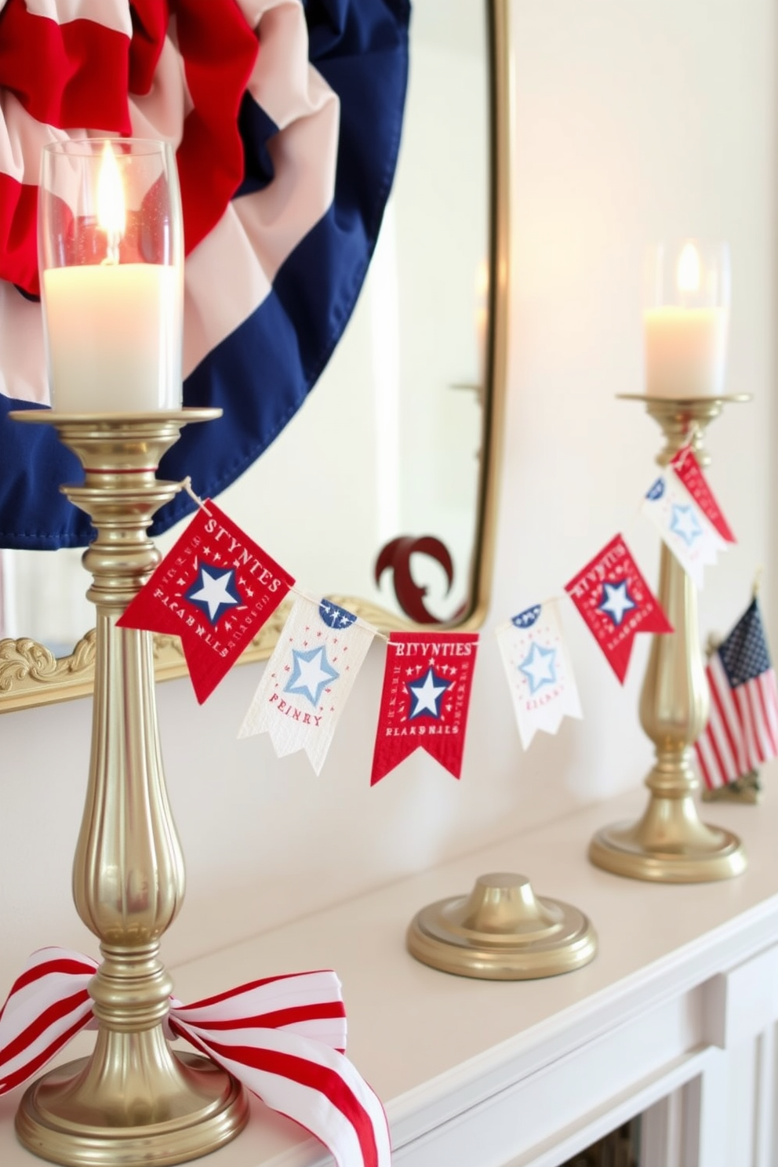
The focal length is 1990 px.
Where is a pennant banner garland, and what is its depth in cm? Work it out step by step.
Pixel: (211, 595)
Edges: (198, 698), (232, 523)
Apparent size = sqrt((232 - 198)^2 + (698 - 523)^2) = 178 px
Physical size ≈ 10.3 cm
Depth = focal length * physical size / apparent size = 1990 * 10.3 / 178 = 115.2 cm
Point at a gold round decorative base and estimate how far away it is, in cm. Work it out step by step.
Pixel: (502, 932)
Edges: (408, 930), (595, 935)
Apparent size = sqrt((595 - 408)^2 + (935 - 930)^2) = 187 px
Physical size ≈ 13.1 cm
Depth = focal length * physical size / apparent size = 1990 * 13.1 / 187 = 139.4 cm
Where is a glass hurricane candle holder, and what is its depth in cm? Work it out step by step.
Pixel: (111, 275)
Edges: (107, 138), (115, 411)
Apparent size = sqrt((115 - 107)^2 + (411 - 138)^2) = 273 px
Physical size ≈ 14.6 cm
Depth = focal length * physical size / apparent size = 1990 * 14.6 / 273 = 106.4 cm
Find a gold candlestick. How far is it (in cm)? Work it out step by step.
Pixel: (129, 848)
Edges: (117, 416), (134, 1162)
Apparent size = sqrt((134 - 117)^2 + (1162 - 416)^2) = 746 px
Physical size ≈ 42.1 cm
Depth = focal length * physical size / apparent size = 1990 * 42.1 / 746 = 112.3 cm
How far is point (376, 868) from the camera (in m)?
1.57
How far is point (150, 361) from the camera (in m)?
1.07
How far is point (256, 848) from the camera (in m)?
1.46
